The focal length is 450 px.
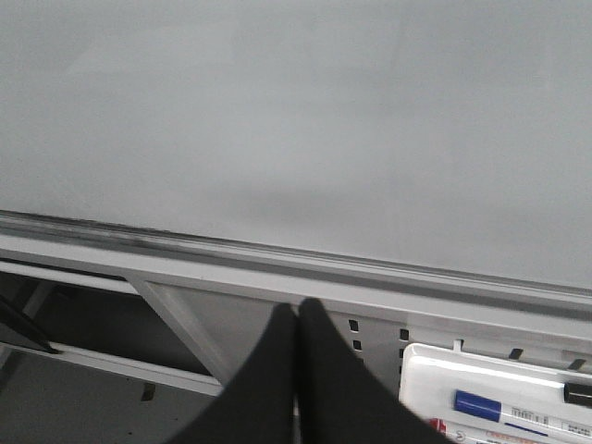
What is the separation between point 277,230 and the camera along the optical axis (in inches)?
10.52

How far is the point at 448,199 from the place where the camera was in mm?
209

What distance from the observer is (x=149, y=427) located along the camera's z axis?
3.528ft

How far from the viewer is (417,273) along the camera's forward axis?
0.861 ft

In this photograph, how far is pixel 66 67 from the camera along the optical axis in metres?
0.205

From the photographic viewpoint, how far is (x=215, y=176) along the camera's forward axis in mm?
239

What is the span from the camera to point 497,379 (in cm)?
34.6

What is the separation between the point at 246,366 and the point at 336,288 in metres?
0.237

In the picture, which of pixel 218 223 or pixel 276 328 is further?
pixel 218 223

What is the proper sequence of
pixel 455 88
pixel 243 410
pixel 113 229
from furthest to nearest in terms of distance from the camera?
1. pixel 113 229
2. pixel 455 88
3. pixel 243 410

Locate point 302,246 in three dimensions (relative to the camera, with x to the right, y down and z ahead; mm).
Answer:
(2, 21, 274)

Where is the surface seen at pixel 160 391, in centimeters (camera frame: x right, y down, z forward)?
(-34.3, 44.2, 112.4)

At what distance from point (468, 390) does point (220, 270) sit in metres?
0.207

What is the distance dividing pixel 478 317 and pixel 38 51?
282mm

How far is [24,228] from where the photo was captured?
0.351 metres

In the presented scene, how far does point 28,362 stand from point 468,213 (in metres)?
1.365

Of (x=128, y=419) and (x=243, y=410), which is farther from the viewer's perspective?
(x=128, y=419)

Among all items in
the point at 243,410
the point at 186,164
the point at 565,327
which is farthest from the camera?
the point at 565,327

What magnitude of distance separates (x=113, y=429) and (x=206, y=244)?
100.6cm

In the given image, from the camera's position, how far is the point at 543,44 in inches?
5.71

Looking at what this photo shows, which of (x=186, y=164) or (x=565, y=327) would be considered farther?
(x=565, y=327)

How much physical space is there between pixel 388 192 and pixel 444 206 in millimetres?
27

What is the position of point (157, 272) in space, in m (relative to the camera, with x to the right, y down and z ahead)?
(-0.109, 0.046, 0.350)
